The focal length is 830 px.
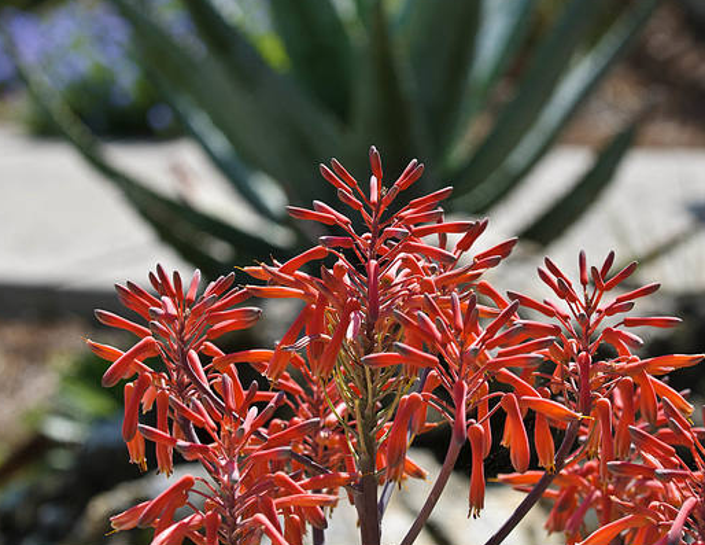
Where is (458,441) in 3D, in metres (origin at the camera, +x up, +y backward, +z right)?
(-0.07, -0.36, 0.05)

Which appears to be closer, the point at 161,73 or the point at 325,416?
the point at 325,416

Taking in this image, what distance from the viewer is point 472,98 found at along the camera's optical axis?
2.06 meters

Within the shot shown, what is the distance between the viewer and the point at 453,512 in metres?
0.80

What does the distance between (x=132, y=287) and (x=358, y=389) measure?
0.12m

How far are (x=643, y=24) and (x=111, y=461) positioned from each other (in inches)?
61.8

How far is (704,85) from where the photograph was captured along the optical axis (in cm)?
467

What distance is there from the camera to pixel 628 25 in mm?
2007

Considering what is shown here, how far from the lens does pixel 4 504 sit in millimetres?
1737

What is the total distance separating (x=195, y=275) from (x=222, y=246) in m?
1.42

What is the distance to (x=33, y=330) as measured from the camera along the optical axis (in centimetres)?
238

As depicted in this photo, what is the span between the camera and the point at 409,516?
2.61 ft

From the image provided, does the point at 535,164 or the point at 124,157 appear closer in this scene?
the point at 535,164

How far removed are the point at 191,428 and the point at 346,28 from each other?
1.69 meters

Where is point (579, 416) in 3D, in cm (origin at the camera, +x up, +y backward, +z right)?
(-7, -40, 11)

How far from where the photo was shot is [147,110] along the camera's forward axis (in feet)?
15.7

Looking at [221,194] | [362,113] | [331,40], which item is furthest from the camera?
[221,194]

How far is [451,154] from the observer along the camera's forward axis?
2.02 metres

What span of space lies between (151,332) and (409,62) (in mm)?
1641

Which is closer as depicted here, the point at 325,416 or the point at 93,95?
the point at 325,416

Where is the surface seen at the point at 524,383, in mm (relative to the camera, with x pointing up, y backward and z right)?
(-54, -402, 84)

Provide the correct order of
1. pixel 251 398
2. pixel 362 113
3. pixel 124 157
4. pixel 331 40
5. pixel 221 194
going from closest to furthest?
pixel 251 398
pixel 362 113
pixel 331 40
pixel 221 194
pixel 124 157

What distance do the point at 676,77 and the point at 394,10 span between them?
3333 millimetres
